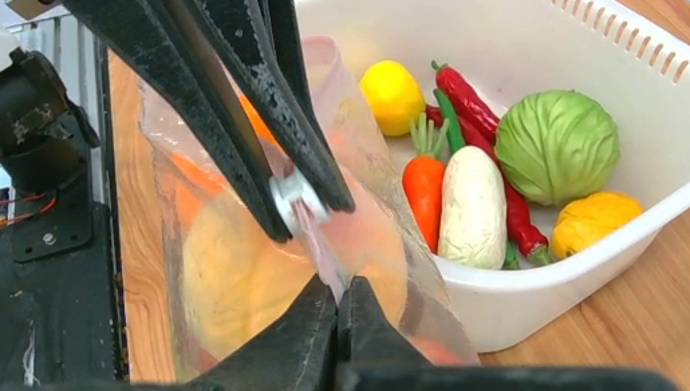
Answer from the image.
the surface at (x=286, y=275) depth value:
6.2 inches
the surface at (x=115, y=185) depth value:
22.8 inches
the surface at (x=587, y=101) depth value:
18.0 inches
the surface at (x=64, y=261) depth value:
20.3 inches
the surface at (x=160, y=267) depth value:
20.0 inches
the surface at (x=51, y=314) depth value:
19.0 inches
